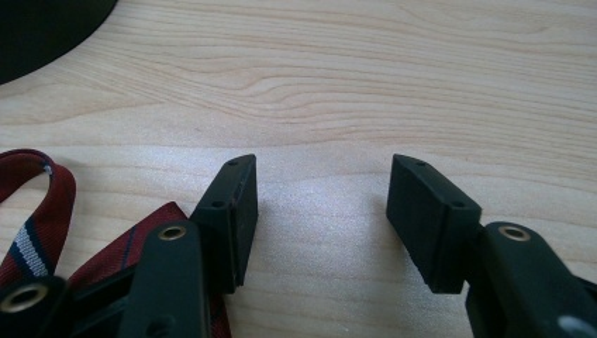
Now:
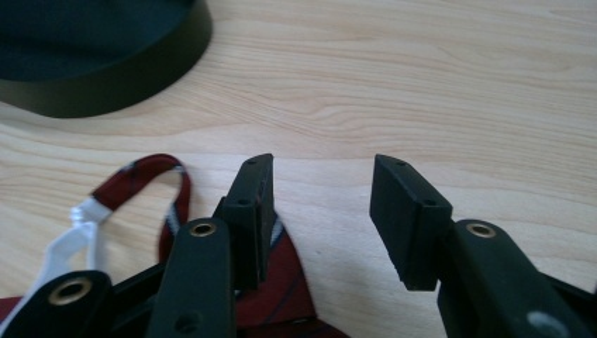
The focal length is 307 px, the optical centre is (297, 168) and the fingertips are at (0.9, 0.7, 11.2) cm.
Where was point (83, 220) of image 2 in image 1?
out of view
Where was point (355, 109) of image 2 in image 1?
[299, 81]
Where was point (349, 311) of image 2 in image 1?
out of view
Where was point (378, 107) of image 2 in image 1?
[327, 79]
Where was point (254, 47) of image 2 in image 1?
[174, 7]
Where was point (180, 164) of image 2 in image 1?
[51, 162]
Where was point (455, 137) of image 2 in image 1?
[421, 112]
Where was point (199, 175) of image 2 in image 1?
[90, 176]
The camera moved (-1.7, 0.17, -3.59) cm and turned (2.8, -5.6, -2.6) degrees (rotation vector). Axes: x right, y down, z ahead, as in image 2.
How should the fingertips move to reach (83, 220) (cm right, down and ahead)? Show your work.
Match in image 1: out of view, so can't triangulate
Estimated depth: about 14.4 cm
Right of the camera: about -10.2 cm
Down from the camera: about 2.5 cm
Offset = (right, down, depth) - fingertips = (-10.2, 2.5, 14.4) - (0.9, 0.7, 11.2) = (-11.1, 1.8, 3.2) cm
Between the fingers? no
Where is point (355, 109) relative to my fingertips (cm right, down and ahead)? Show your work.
Match in image 1: (299, 81)
Lens distortion: small
Corrected for the turn = (299, 81) rotated by (-2.8, 5.6, 2.6) degrees = (332, 97)
Parallax in x = 332 - 355 = -23 px
Pixels from centre = 332 - 297 = 35 px
Depth = (focal length * move right - pixels from centre * move ahead) / parallax = (307 * (-1.7) - 35 * (-3.59)) / (-23) = (-521.9 - (-125.65)) / (-23) = -396.25 / (-23) = 17.2 cm
Right of the camera = (x - centre x) * depth / focal length = (355 - 297) * 17.2 / 307 = 3.2 cm
Down from the camera = (y - centre y) * depth / focal length = (109 - 168) * 17.2 / 307 = -3.3 cm
Offset = (right, down, depth) - fingertips = (3.2, -3.3, 17.2) - (0.9, 0.7, 11.2) = (2.3, -4.0, 6.0) cm
Between the fingers? no
